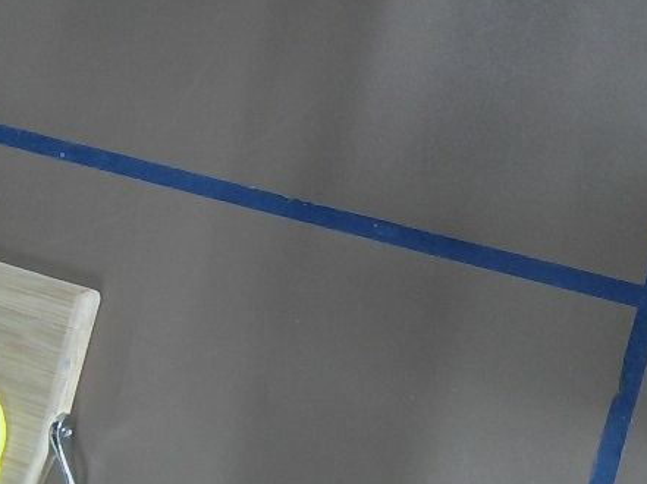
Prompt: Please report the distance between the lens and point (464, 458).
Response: 308 mm.

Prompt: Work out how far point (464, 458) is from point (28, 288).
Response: 222 mm.

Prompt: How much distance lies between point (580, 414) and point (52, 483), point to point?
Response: 255 mm.

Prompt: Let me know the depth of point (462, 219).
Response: 313 mm.

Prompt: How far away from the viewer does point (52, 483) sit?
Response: 335 mm.

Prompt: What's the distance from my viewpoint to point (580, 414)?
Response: 301 mm.

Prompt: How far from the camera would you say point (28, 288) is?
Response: 329 mm.

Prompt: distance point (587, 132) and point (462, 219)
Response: 68 mm.

